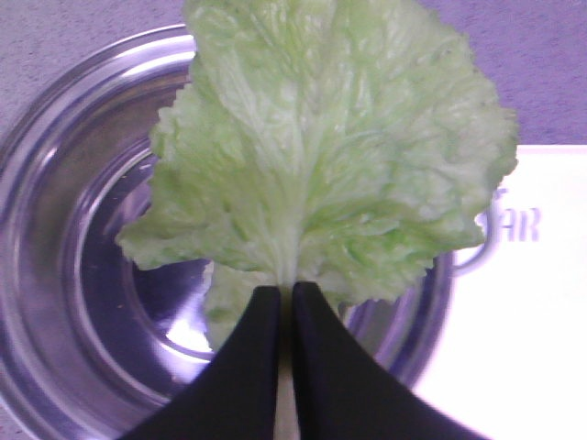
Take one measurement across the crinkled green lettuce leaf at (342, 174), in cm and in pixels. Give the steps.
Actual size ≈ 10.9 cm
Opposite edges: (152, 174), (507, 174)
Size in pixels = 507 − 152 = 355 px
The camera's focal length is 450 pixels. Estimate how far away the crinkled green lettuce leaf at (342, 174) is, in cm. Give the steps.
Depth = focal length × actual size / size in pixels = 450 × 10.9 / 355 = 13.8 cm
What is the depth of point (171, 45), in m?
0.238
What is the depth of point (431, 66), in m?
0.140
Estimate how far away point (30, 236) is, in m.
0.232
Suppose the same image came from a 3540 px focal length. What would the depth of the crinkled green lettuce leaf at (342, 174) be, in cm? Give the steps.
Depth = focal length × actual size / size in pixels = 3540 × 10.9 / 355 = 108.7 cm
